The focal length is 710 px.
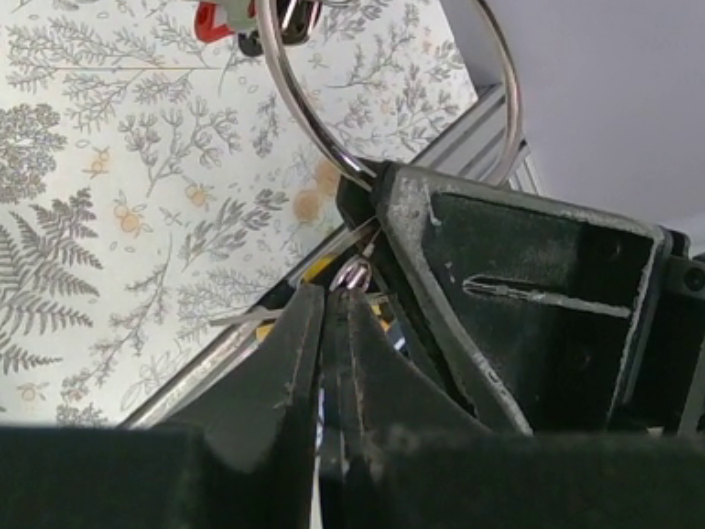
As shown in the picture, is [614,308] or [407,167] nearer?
[407,167]

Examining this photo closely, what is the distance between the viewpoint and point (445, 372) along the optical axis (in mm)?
181

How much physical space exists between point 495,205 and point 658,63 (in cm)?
61.7

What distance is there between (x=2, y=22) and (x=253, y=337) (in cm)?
28.1

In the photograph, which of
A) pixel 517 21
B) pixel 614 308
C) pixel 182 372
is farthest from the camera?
pixel 517 21

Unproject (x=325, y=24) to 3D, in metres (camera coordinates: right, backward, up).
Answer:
(-0.024, -0.610, 0.210)

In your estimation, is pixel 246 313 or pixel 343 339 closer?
pixel 343 339

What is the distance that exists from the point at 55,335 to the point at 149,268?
0.08 m

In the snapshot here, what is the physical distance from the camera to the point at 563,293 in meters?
0.19

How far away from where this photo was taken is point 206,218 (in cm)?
52.4

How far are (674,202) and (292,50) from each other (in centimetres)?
45.9

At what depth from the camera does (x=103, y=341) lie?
46.8 centimetres

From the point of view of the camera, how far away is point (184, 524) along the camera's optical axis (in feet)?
0.11

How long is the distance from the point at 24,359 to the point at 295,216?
237 mm

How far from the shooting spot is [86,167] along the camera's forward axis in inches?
18.05

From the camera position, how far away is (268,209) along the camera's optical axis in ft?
1.85

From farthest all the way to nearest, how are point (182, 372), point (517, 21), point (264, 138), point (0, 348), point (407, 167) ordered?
1. point (517, 21)
2. point (264, 138)
3. point (182, 372)
4. point (0, 348)
5. point (407, 167)

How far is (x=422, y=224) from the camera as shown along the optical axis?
0.16 meters

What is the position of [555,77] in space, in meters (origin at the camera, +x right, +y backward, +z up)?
(0.221, -0.764, 0.204)

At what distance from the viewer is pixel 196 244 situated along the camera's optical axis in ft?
1.70

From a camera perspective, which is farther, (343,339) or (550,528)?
(343,339)

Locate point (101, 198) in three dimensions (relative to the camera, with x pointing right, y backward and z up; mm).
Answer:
(-166, -466, 44)

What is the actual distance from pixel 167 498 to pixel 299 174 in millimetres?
563
